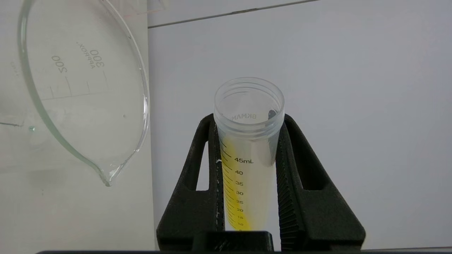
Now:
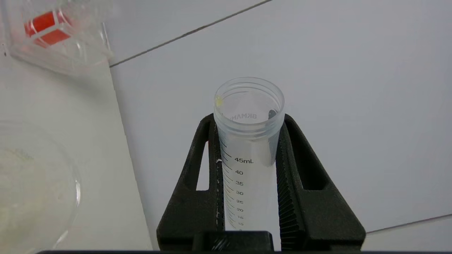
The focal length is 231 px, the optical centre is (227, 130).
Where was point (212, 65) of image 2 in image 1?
[254, 48]
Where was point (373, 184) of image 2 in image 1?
[396, 199]
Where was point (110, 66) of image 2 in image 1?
[148, 27]
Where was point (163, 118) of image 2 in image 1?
[192, 91]
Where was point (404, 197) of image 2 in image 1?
[426, 217]
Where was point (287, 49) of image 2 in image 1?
[334, 49]
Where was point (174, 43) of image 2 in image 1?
[220, 19]
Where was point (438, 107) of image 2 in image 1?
out of view
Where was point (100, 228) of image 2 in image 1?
[114, 184]
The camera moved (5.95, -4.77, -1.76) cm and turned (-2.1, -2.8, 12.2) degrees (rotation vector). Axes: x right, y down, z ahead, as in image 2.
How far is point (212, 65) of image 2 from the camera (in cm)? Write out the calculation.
Same point in image 1: (254, 48)
Lens distortion: small
Without the rotation = (254, 48) rotated by (2.1, 2.8, -12.2) degrees = (247, 33)
Parallax in x = 247 - 212 = 35 px
Pixels from centre = 247 - 227 = 20 px
Depth = (focal length * move right - pixels from centre * move ahead) / parallax = (231 * 5.95 - 20 * (-1.76)) / 35 = (1374.45 - (-35.2)) / 35 = 1409.65 / 35 = 40.3 cm
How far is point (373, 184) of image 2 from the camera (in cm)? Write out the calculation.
Same point in image 1: (396, 199)
Lens distortion: small
Without the rotation = (396, 199) rotated by (2.1, 2.8, -12.2) degrees = (423, 153)
Parallax in x = 423 - 373 = 50 px
Pixels from centre = 423 - 227 = 196 px
Depth = (focal length * move right - pixels from centre * move ahead) / parallax = (231 * 5.95 - 196 * (-1.76)) / 50 = (1374.45 - (-344.96)) / 50 = 1719.41 / 50 = 34.4 cm
